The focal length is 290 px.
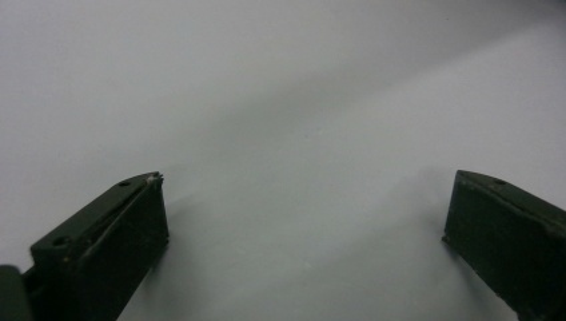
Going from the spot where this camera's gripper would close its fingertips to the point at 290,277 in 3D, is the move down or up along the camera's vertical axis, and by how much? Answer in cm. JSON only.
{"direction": "down", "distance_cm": 3.0}

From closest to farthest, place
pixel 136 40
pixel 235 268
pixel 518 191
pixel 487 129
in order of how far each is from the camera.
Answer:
pixel 518 191 → pixel 235 268 → pixel 487 129 → pixel 136 40

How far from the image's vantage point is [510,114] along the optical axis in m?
0.123

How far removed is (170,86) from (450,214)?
0.388 ft

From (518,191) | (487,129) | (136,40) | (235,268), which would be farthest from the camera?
(136,40)

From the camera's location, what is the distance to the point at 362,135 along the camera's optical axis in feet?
0.384

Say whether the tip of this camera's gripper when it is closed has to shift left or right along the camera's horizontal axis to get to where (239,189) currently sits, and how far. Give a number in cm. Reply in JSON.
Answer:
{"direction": "left", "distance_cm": 2.6}

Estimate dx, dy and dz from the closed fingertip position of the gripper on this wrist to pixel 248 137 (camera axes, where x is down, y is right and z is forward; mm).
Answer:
(-17, -23, 3)

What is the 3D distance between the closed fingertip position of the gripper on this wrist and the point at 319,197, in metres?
0.011

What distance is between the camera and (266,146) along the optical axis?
114 millimetres

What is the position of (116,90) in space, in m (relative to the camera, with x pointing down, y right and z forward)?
(-0.031, -0.073, 0.126)

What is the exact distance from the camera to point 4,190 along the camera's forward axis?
0.344 feet

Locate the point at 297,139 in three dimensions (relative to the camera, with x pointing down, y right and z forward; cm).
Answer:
(-0.8, 0.5, 11.6)

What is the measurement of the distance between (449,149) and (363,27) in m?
0.074

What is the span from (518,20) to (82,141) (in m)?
0.216

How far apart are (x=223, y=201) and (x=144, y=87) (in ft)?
0.214

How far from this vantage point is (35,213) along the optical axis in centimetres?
10.1

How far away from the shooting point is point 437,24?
0.147 metres

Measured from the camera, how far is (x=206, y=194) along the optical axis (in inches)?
4.14

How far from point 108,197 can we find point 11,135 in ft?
0.265

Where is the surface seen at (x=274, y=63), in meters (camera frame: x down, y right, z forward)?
(-0.045, -0.004, 0.134)

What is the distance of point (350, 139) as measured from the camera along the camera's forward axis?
0.116 meters

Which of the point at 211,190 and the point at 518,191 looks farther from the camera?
the point at 211,190

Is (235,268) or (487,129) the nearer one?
(235,268)

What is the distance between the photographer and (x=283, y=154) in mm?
113

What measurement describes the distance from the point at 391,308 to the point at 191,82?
4.58 inches

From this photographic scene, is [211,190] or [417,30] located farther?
[417,30]
